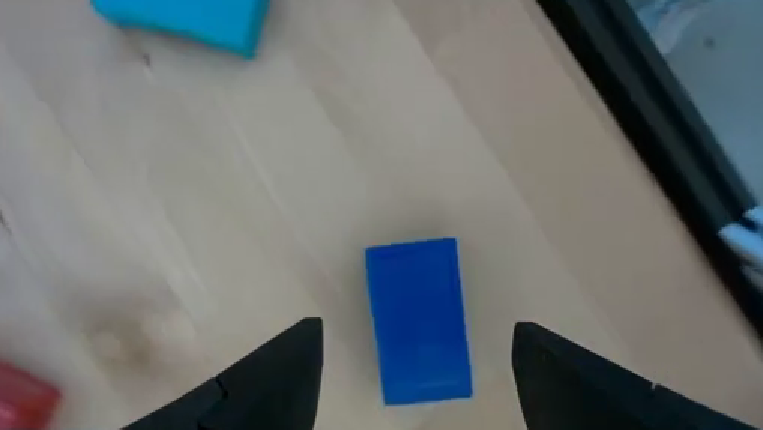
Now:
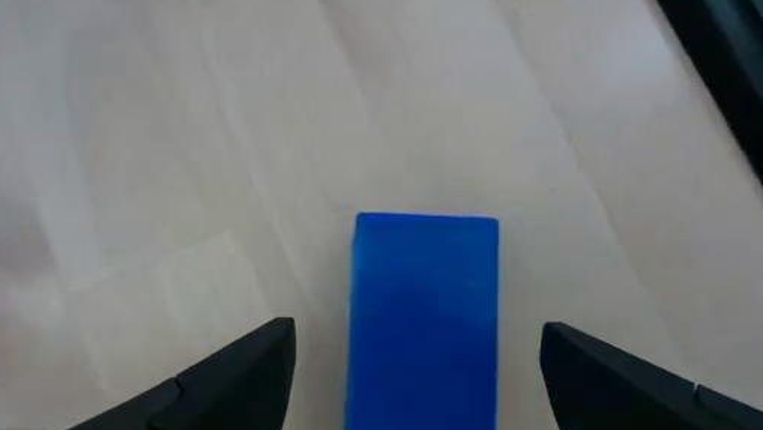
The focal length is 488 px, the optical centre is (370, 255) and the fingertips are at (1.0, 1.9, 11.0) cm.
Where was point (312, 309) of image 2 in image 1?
[348, 308]
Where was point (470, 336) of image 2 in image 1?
[447, 317]
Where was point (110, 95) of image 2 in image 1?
[185, 188]
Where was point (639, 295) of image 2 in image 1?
[560, 266]
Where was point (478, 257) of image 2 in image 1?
[445, 268]
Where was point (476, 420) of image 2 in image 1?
[455, 363]
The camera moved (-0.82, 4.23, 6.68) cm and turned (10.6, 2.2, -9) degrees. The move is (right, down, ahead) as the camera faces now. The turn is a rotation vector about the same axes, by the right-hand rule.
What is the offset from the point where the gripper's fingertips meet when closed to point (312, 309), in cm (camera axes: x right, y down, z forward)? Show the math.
Match in image 1: (348, 308)
Lens distortion: small
With the camera's turn undone = (348, 308) rotated by (-10.6, -2.2, 9) degrees = (312, 396)
Disparity in y = 396 - 309 = 87 px
Pixels from centre = 396 - 255 = 141 px
Depth = (focal length * move down - pixels from centre * move ahead) / disparity = (488 * 4.23 - 141 * 6.68) / 87 = (2064.24 - 941.88) / 87 = 1122.36 / 87 = 12.9 cm
Right of the camera = (x - centre x) * depth / focal length = (312 - 370) * 12.9 / 488 = -1.5 cm
Down from the camera = (y - centre y) * depth / focal length = (309 - 255) * 12.9 / 488 = 1.4 cm
Offset = (right, down, depth) - fingertips = (-1.5, 1.4, 12.9) - (1.0, 1.9, 11.0) = (-2.5, -0.5, 1.9) cm
Is that point where the fingertips would close? no
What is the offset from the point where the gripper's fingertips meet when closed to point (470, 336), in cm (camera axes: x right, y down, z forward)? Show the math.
Match in image 1: (447, 317)
Lens distortion: small
With the camera's turn undone = (447, 317) rotated by (-10.6, -2.2, 9) degrees = (413, 422)
Disparity in y = 422 - 336 = 86 px
Pixels from centre = 422 - 255 = 167 px
Depth = (focal length * move down - pixels from centre * move ahead) / disparity = (488 * 4.23 - 167 * 6.68) / 86 = (2064.24 - 1115.56) / 86 = 948.68 / 86 = 11.0 cm
Right of the camera = (x - centre x) * depth / focal length = (470 - 370) * 11.0 / 488 = 2.3 cm
Down from the camera = (y - centre y) * depth / focal length = (336 - 255) * 11.0 / 488 = 1.8 cm
Offset = (right, down, depth) - fingertips = (2.3, 1.8, 11.0) - (1.0, 1.9, 11.0) = (1.3, -0.1, 0.0) cm
Is that point where the fingertips would close? yes
